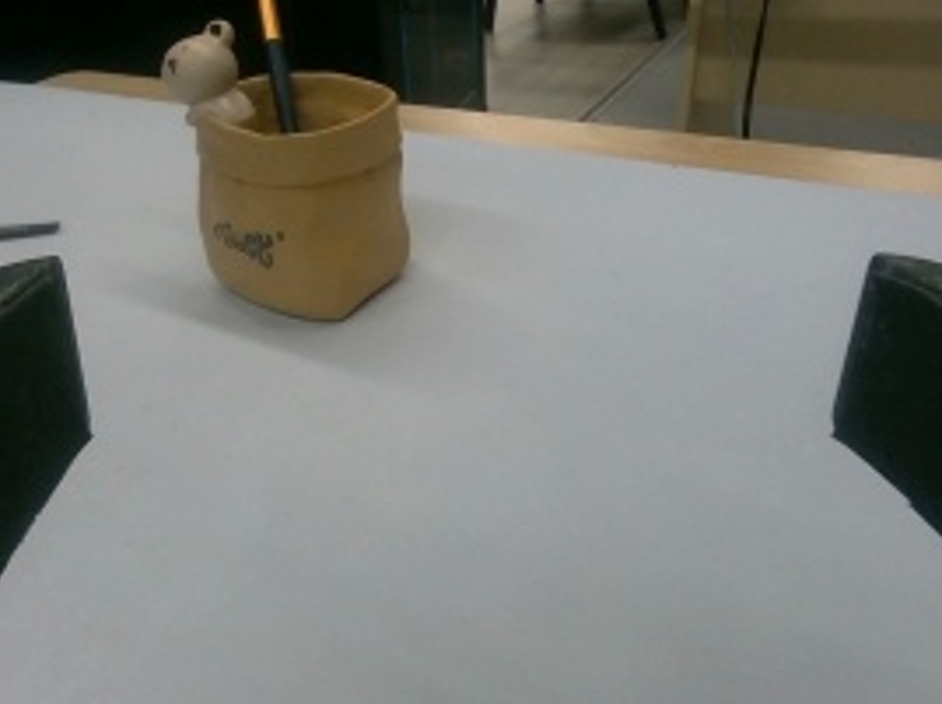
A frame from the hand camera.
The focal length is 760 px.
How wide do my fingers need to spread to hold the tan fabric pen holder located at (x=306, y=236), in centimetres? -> Roughly 7.8 cm.
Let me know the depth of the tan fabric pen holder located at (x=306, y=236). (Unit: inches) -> Depth: 10.9 in.
